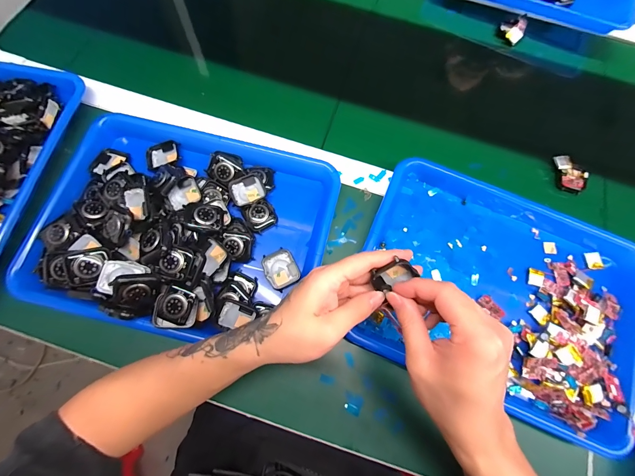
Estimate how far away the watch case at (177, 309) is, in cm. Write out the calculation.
Opposite edges: (154, 306), (197, 306)
True span ≈ 4.7 cm
Span in the image = 197 - 154 = 43 px
Focal length ≈ 300 px
Depth = focal length * true span / span in the image = 300 * 4.7 / 43 = 32.8 cm
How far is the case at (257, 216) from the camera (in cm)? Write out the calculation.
Opposite edges: (245, 222), (274, 209)
True span ≈ 4.1 cm
Span in the image = sqrt((274 - 245)^2 + (222 - 209)^2) = 32 px
Depth = focal length * true span / span in the image = 300 * 4.1 / 32 = 38.4 cm
